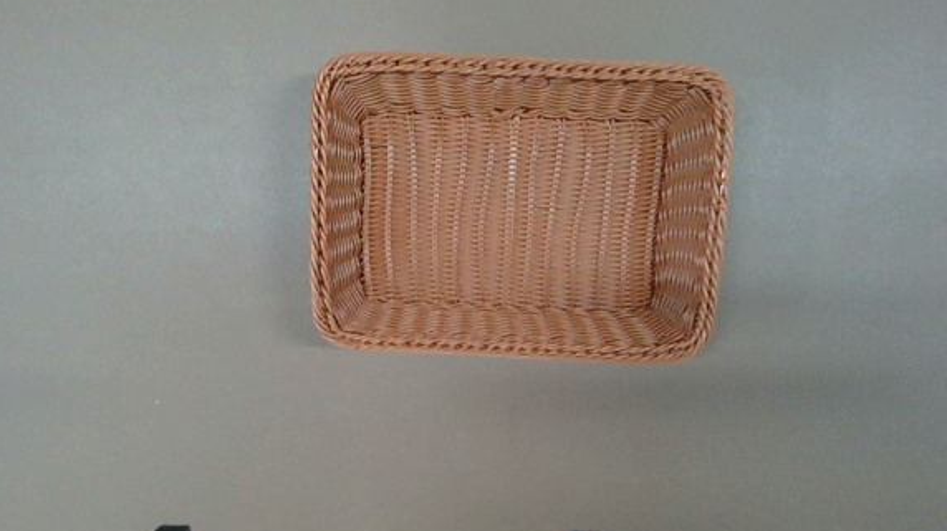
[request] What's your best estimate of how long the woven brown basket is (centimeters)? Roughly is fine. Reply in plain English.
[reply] Roughly 34 cm at its longest.
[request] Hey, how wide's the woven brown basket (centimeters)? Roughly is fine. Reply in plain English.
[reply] 24 cm
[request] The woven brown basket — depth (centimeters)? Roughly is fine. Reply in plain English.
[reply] Depth: 59 cm.
